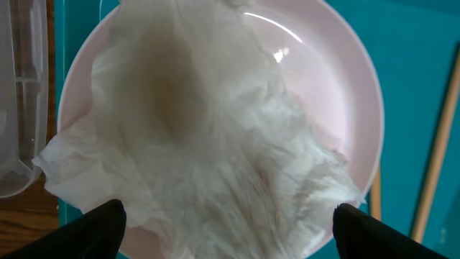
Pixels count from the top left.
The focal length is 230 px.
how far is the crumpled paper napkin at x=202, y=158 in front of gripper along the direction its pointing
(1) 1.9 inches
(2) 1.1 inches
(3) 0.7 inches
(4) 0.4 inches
(1)
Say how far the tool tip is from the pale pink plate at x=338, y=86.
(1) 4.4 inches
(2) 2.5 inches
(1)
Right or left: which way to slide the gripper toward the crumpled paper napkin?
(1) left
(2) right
(1)
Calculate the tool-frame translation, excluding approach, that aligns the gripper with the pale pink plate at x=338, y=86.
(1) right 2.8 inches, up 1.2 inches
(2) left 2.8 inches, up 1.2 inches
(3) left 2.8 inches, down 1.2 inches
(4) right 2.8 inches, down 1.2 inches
(1)
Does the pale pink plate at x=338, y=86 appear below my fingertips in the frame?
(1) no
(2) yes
(1)
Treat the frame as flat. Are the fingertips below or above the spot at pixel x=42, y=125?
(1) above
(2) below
(2)
